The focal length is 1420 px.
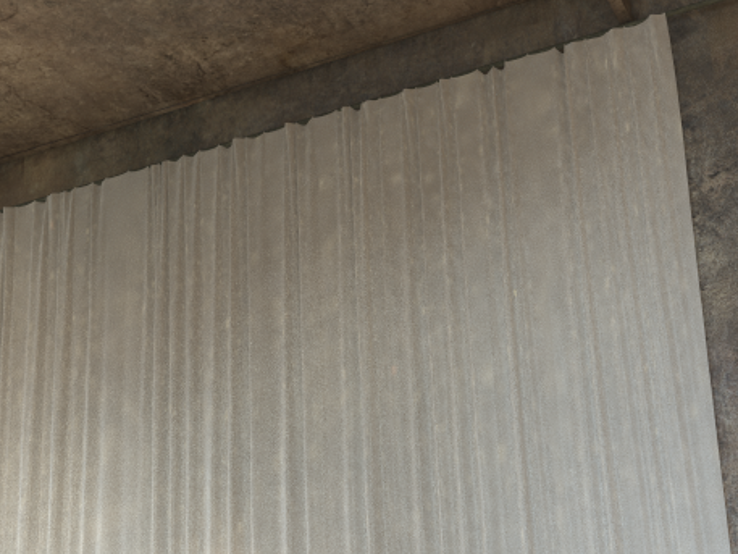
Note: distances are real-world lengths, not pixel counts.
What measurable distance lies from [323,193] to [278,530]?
318cm

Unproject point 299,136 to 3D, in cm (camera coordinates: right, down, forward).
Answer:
(-63, -127, 1379)

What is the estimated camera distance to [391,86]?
13.7 m

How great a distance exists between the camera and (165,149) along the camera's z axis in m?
14.7

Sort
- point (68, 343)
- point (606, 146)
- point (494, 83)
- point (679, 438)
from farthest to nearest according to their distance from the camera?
1. point (68, 343)
2. point (494, 83)
3. point (606, 146)
4. point (679, 438)

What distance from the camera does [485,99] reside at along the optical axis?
1301 centimetres

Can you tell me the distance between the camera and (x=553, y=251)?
39.5 ft

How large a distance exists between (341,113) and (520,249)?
248 centimetres

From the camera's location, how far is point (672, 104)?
12099 mm

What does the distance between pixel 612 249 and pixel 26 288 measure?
6089mm

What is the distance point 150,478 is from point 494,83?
470cm

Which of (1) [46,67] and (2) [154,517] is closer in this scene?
(2) [154,517]

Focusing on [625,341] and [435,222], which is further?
[435,222]

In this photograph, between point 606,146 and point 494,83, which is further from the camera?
point 494,83

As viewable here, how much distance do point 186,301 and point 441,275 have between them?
8.53ft

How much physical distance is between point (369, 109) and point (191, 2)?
1.79 metres

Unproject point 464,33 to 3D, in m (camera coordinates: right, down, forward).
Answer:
(0.89, -2.20, 13.59)

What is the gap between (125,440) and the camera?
13.3m

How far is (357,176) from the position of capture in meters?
13.3

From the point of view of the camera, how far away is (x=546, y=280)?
1193cm

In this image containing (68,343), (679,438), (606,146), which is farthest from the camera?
(68,343)

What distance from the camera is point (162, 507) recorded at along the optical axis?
504 inches

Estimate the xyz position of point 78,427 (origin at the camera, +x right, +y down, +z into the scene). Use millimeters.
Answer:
(-2728, 1424, 13618)
